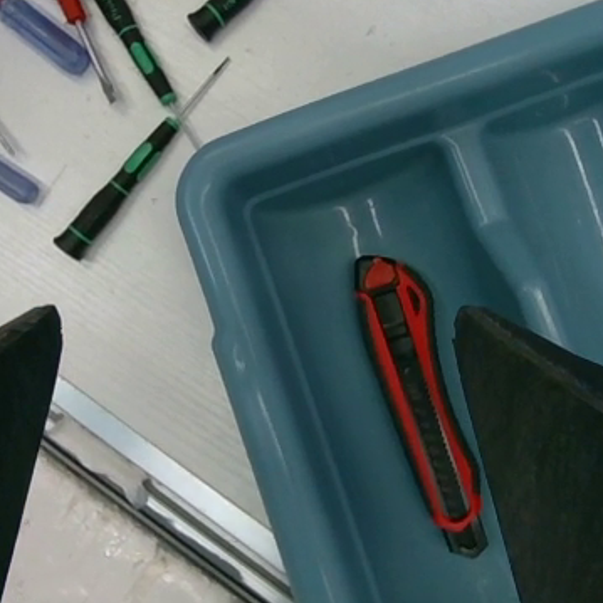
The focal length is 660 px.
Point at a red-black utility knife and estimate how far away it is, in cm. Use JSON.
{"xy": [395, 296], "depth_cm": 33.7}
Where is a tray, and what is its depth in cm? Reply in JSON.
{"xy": [578, 173], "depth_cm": 35.1}
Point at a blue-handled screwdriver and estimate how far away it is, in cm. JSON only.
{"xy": [41, 32], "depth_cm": 38.6}
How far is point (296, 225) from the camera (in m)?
0.352
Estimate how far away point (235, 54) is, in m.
0.387
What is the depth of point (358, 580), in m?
0.281
